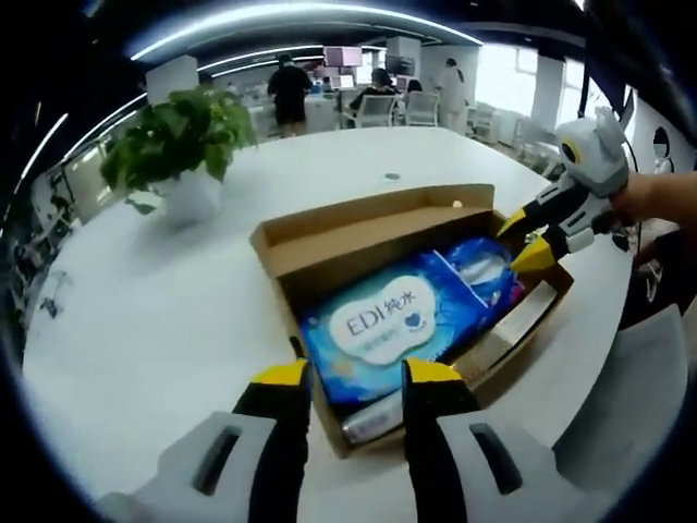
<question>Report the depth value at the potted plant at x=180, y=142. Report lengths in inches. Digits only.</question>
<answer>10.6</answer>
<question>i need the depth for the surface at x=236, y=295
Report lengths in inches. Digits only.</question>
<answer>11.2</answer>
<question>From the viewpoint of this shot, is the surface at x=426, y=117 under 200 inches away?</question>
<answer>Yes</answer>
